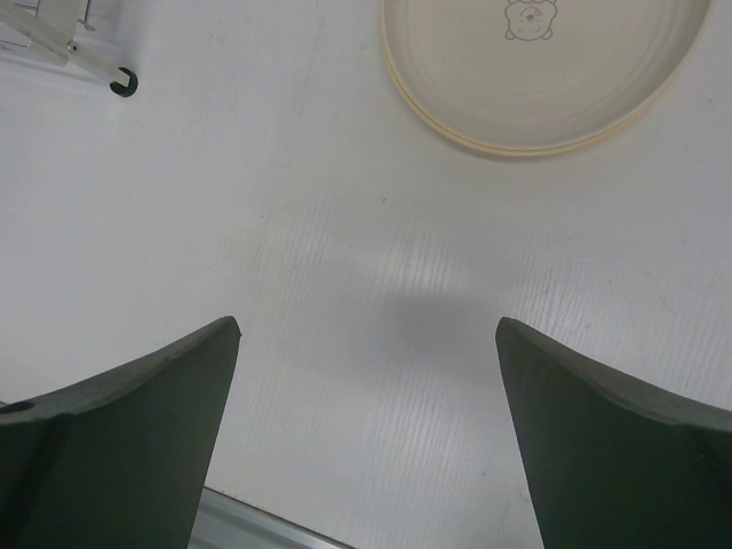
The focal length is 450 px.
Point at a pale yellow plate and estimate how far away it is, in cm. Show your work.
Location: (509, 77)
Endpoints: (394, 77), (670, 77)
Size in the image = 670 − 394 = 276 px
True size ≈ 17.3 cm
Depth = focal length × true size ÷ size in the image = 450 × 17.3 ÷ 276 = 28.2 cm
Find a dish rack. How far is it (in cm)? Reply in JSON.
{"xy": [44, 25], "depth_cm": 30.0}
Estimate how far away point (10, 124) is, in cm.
41.4
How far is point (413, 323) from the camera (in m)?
0.33
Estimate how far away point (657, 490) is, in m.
0.07
